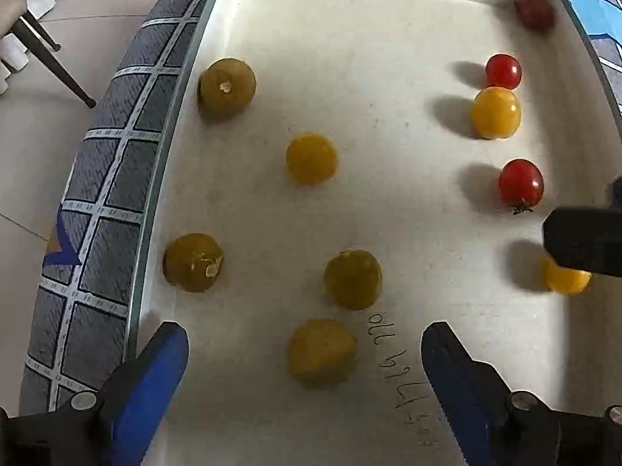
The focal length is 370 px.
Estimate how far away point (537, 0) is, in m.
0.17
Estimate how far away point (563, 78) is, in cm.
16.7
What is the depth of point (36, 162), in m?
0.82
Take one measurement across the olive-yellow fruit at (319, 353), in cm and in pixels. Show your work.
True span ≈ 2.5 cm
Edge pixels: (286, 353), (356, 353)
Span in pixels = 356 - 286 = 70 px
